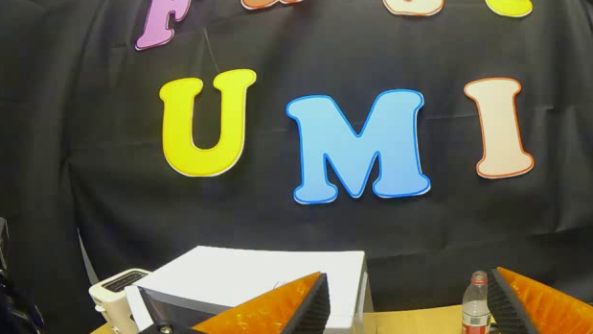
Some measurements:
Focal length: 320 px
How far from the camera would you say the surface at (218, 198) is in cm?
=> 80.9 centimeters
How much distance separates the camera from the surface at (353, 45) in cm?
=> 72.2 centimeters
Looking from the camera, how much further away is the surface at (327, 231) than the surface at (181, 272) in cm?
=> 20.4 centimeters
